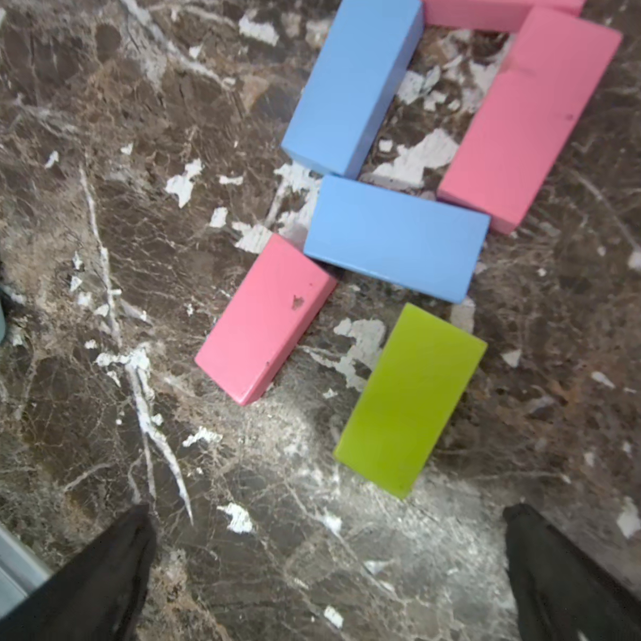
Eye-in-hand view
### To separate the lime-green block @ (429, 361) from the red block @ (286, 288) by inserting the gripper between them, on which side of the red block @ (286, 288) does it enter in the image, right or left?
Right

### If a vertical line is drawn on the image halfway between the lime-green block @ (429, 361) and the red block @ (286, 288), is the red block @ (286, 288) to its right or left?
Left

